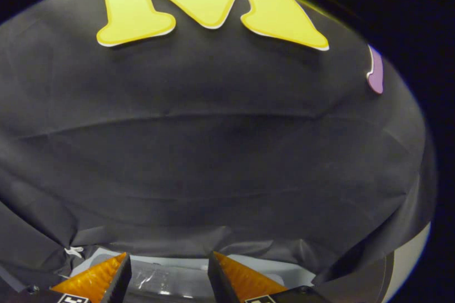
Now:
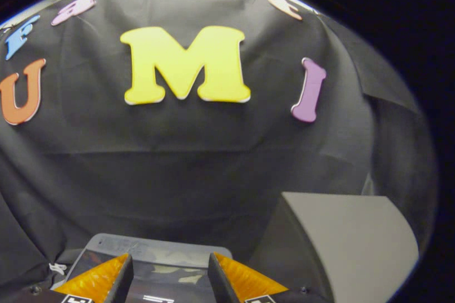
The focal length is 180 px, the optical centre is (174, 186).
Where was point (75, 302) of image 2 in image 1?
on the gripper
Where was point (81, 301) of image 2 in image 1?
on the gripper
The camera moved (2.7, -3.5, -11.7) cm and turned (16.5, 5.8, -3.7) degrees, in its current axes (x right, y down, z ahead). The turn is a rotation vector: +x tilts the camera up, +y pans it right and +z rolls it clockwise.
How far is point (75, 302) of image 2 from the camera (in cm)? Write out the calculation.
Match in image 1: it moves with the camera, so can't triangulate
Depth by eye ~ 6.1 cm
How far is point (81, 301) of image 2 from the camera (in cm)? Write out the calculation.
Match in image 1: it moves with the camera, so can't triangulate
Depth by eye ~ 6.4 cm
